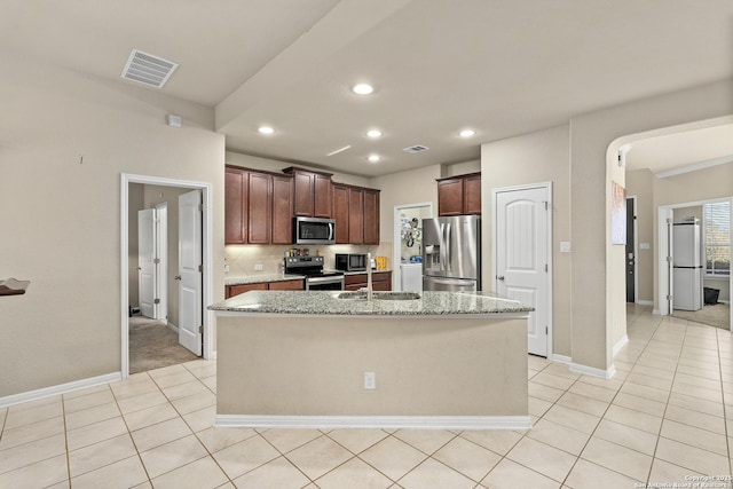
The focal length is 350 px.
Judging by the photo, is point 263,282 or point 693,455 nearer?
point 693,455

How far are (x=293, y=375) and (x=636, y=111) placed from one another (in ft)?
12.2

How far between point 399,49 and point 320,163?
3.41m

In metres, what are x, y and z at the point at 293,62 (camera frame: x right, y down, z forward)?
(-0.57, -1.43, 2.73)

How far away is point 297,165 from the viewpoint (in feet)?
18.5

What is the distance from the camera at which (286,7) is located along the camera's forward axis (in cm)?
229

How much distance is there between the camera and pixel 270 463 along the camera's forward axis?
2072mm

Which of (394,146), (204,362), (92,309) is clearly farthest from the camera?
(394,146)

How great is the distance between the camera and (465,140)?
434 centimetres

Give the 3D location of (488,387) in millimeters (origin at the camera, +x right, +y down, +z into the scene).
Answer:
(874, 1026, 2482)

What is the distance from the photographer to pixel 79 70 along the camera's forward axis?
306 centimetres

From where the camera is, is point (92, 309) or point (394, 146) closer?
point (92, 309)

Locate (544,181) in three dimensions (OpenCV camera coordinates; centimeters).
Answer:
(203, -72, 395)

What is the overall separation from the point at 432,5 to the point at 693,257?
302 inches

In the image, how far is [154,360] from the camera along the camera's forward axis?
12.9 feet

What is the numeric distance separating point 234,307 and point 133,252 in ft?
17.9

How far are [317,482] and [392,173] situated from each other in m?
5.15

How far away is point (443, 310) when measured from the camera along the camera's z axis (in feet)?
7.61

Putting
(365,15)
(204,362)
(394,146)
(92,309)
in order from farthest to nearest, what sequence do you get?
(394,146), (204,362), (92,309), (365,15)

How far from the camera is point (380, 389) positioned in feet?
8.16

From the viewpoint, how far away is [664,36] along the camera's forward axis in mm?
2197

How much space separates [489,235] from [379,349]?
2.63 m

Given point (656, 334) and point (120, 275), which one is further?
point (656, 334)
